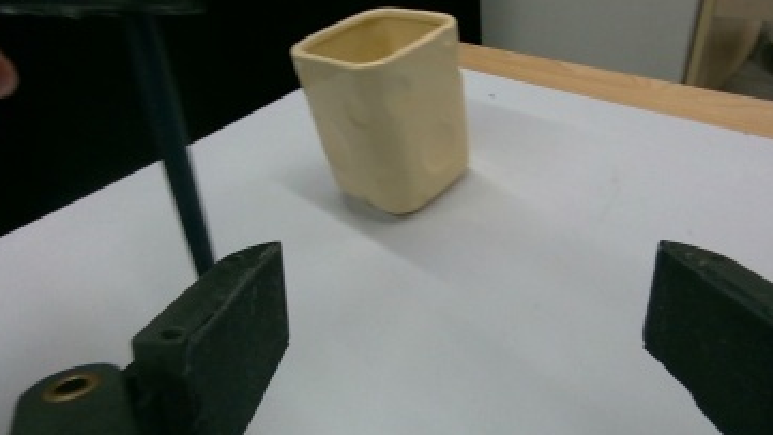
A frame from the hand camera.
Width-wise, the cream square cup @ 377,69 comes in at 10 centimetres.
